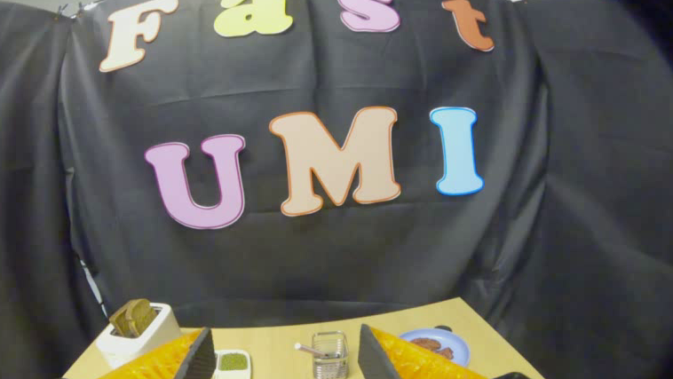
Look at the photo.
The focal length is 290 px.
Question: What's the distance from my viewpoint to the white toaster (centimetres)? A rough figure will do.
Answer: roughly 44cm

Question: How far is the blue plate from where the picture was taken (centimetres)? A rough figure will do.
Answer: roughly 53cm

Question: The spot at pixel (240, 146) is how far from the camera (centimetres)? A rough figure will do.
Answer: roughly 74cm

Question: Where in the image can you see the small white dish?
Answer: (232, 365)

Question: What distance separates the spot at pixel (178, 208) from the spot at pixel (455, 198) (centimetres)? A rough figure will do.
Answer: roughly 83cm

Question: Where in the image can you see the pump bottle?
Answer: not in view

